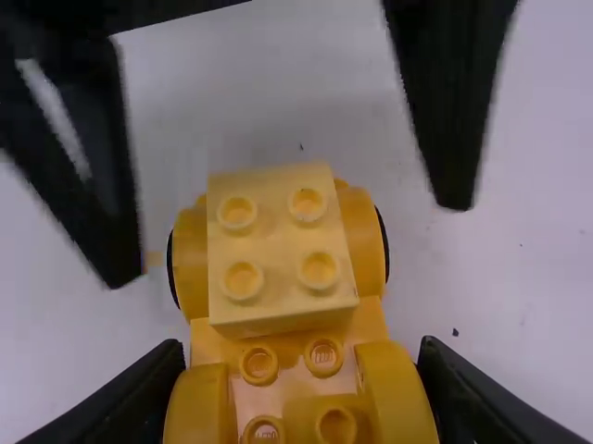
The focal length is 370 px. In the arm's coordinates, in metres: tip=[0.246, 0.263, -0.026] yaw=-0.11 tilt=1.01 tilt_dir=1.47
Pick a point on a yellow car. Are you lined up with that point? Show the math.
Yellow car: pixel (280, 278)
Spot straight below the gripper: (300, 359)
Offset right in the picture ≈ -0.003 m
Offset up in the picture ≈ 0.012 m
Picture right, in the arm's axes = (cos(yaw), sin(yaw)) = (cos(-0.11), sin(-0.11)) = (0.994, -0.110)
Picture up, in the arm's axes = (-sin(yaw), cos(yaw)) = (0.110, 0.994)
Move = offset right · picture right + offset up · picture up = -0.003 · (0.994, -0.110) + 0.012 · (0.110, 0.994) = (-0.002, 0.012) m
Goal = tip + move = (0.246, 0.263) + (-0.002, 0.012) = (0.244, 0.275) m
Length of the move = √((-0.002)² + 0.012²) = 0.012 m
Lined up (within 0.02 m)? 0.012 < 0.02, so yes
